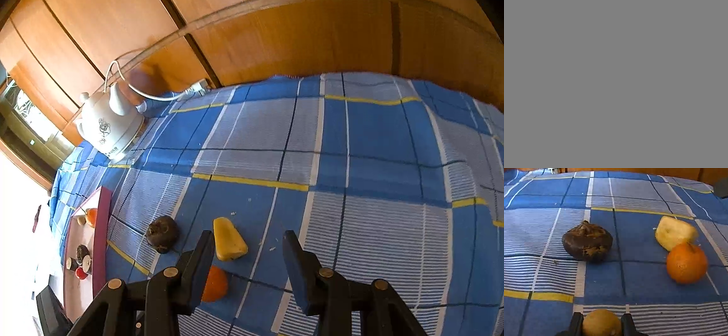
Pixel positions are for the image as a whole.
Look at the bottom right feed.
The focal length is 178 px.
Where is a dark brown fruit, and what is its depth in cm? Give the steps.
Pixel: (587, 240)
Edges: (564, 233), (608, 251)
Size in the image = √((608 − 564)² + (251 − 233)²) = 48 px
True size ≈ 4.6 cm
Depth = focal length × true size ÷ size in the image = 178 × 4.6 ÷ 48 = 17.1 cm
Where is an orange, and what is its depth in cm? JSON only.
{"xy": [686, 262], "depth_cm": 13.7}
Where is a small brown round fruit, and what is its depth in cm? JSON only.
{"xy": [602, 332], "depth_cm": 10.0}
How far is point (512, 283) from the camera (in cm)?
14.5
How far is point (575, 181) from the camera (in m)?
0.327
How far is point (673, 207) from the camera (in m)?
0.271
